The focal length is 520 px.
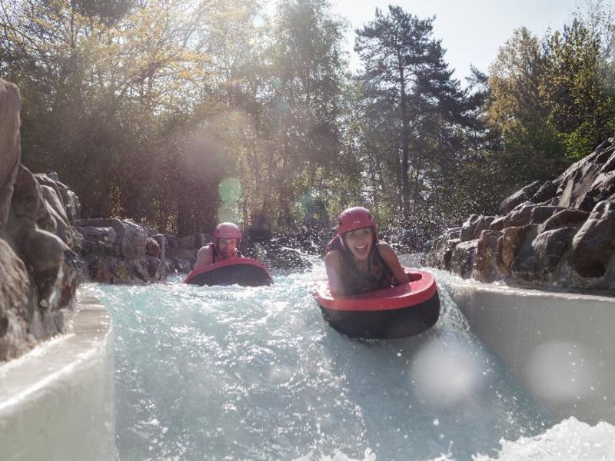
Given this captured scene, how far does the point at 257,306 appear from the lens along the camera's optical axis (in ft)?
14.1

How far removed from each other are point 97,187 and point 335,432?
10.5 metres

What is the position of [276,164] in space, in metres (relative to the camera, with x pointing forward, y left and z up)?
(24.36, 1.45, 3.05)

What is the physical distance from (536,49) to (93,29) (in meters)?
24.7

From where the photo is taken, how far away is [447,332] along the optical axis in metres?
4.27

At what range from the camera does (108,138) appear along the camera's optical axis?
11898 millimetres

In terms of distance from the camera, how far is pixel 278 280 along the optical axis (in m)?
10.1

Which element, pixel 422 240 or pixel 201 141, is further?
pixel 422 240

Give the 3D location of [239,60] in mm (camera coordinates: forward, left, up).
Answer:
(22344, 2897, 7251)

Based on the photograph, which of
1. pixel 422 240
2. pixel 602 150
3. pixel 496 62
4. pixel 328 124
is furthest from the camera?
pixel 496 62

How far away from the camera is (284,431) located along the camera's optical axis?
2672 millimetres

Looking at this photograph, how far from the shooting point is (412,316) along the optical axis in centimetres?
396

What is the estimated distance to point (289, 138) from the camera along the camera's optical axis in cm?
2416

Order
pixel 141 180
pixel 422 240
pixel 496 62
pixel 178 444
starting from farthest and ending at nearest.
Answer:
pixel 496 62
pixel 422 240
pixel 141 180
pixel 178 444

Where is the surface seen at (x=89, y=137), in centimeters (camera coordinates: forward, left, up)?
(1157, 481, 204)

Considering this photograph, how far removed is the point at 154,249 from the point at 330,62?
683 inches

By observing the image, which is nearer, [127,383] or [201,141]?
[127,383]

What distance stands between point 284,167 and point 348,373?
2110 cm

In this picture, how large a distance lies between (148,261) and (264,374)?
6761 mm

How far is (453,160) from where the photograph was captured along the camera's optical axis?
2861 cm

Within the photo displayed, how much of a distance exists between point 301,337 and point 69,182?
9.24 m

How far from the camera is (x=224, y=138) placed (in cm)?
1489

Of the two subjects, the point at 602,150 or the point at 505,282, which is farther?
the point at 602,150
